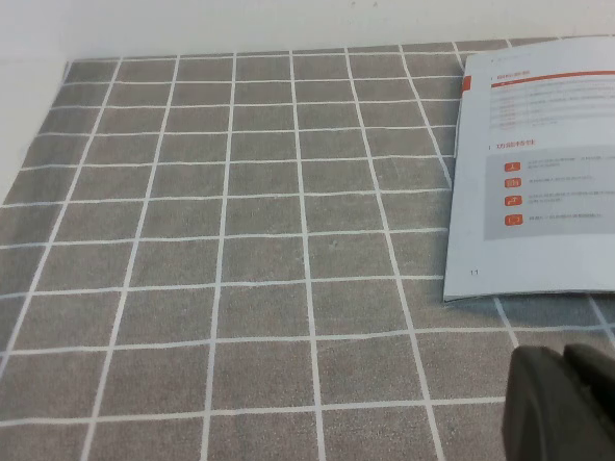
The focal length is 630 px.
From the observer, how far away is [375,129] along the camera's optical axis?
19.29 inches

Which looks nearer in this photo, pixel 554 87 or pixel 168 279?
pixel 168 279

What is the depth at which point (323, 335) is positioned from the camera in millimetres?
326

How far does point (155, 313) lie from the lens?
1.111 ft

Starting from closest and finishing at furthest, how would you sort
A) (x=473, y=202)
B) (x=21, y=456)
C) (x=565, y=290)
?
(x=21, y=456), (x=565, y=290), (x=473, y=202)

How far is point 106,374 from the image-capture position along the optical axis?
308 millimetres

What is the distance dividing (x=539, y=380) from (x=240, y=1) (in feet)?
1.740

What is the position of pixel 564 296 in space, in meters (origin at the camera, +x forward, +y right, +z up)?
(0.345, 0.140, -0.036)

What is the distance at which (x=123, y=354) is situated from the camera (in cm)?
31.7

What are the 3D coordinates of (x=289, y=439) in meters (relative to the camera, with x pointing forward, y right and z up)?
(0.280, -0.008, -0.093)

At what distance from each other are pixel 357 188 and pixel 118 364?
0.646 ft

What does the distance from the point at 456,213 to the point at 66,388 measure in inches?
9.77

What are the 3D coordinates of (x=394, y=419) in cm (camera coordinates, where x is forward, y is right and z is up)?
(28.8, 4.0, -8.7)

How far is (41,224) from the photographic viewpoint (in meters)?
0.398

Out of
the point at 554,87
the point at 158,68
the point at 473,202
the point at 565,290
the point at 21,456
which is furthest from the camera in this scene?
the point at 158,68

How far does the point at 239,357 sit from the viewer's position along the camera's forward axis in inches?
12.42

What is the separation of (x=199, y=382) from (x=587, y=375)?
0.765 feet

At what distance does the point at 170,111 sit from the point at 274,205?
6.05 inches

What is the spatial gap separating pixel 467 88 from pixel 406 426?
0.330 meters

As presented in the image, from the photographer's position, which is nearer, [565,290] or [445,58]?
[565,290]

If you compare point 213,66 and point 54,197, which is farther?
point 213,66

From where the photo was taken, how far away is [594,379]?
9.6 centimetres

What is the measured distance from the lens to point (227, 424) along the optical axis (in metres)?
0.286
